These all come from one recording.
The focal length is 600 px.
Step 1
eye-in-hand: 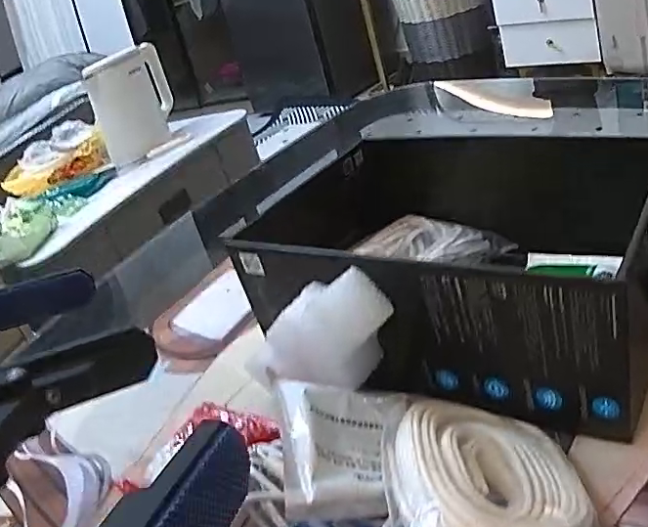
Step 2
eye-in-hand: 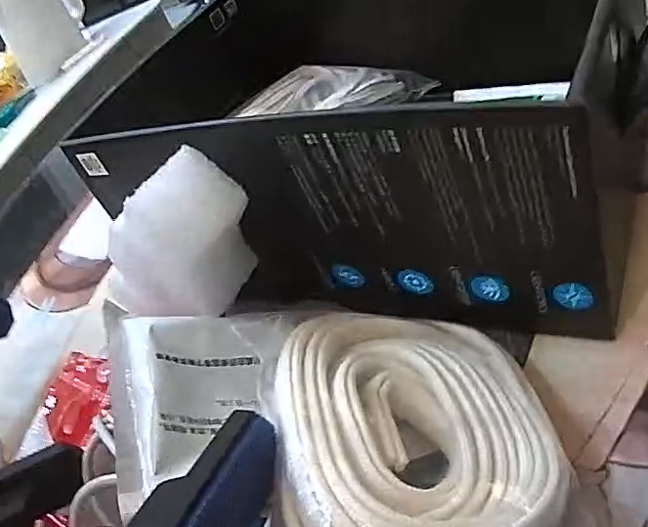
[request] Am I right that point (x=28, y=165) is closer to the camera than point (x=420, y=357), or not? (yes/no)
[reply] no
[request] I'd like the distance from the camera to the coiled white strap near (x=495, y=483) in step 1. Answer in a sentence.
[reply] The distance between the camera and the coiled white strap near (x=495, y=483) in step 1 comes out to 16.8 cm.
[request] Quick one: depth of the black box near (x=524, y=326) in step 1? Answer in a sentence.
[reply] The estimated depth of the black box near (x=524, y=326) in step 1 from the camera is 19.5 cm.
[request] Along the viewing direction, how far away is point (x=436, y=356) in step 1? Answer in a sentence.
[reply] The estimated depth of point (x=436, y=356) in step 1 from the camera is 22.9 cm.
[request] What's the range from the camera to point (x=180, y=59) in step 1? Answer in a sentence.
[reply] By my estimate, point (x=180, y=59) in step 1 is 300.2 cm from the camera.
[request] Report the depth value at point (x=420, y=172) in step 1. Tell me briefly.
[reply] Point (x=420, y=172) in step 1 is at a depth of 32.7 cm.
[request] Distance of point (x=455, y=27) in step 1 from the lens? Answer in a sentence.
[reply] Along the camera's viewing axis, point (x=455, y=27) in step 1 is 201.5 cm out.
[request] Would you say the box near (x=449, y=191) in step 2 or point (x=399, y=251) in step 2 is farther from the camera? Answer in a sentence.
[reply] Looking at the box near (x=449, y=191) in step 2 and point (x=399, y=251) in step 2, the one further back is point (x=399, y=251) in step 2.
